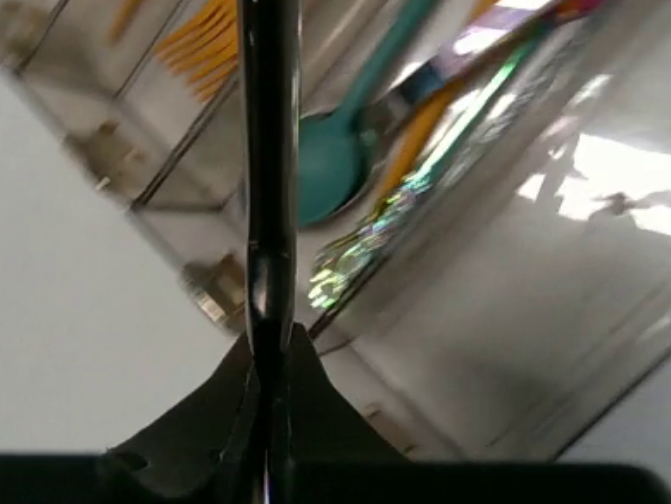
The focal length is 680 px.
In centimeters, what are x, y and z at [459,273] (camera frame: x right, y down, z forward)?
(4.8, 0.8, 26.4)

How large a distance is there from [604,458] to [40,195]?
286 mm

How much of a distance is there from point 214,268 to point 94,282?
0.103m

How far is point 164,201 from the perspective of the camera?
0.833 feet

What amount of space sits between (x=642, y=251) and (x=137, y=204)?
18.0 cm

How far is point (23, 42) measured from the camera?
11.29 inches

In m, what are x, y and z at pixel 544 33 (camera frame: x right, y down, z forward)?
(0.075, -0.078, 0.247)

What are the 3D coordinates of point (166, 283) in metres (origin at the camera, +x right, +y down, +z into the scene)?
(-0.079, 0.015, 0.313)

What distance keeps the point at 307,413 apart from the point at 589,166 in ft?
0.619

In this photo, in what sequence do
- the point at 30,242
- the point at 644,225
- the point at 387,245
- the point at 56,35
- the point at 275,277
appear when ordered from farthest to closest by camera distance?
the point at 30,242
the point at 56,35
the point at 387,245
the point at 644,225
the point at 275,277

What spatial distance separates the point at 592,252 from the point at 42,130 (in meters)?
0.267

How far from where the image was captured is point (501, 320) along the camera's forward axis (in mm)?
259

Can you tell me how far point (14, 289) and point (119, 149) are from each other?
0.406 ft

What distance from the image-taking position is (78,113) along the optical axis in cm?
27.7

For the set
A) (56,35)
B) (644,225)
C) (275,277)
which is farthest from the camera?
(56,35)

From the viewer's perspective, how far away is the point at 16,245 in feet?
1.140

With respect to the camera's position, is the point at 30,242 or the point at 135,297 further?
the point at 30,242

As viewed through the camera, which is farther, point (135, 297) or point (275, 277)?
point (135, 297)

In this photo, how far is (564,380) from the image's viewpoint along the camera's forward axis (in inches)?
9.90

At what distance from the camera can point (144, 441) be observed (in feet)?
0.268

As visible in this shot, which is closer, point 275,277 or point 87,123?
point 275,277

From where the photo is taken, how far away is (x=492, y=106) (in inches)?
10.09

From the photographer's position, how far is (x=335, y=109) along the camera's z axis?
278 millimetres
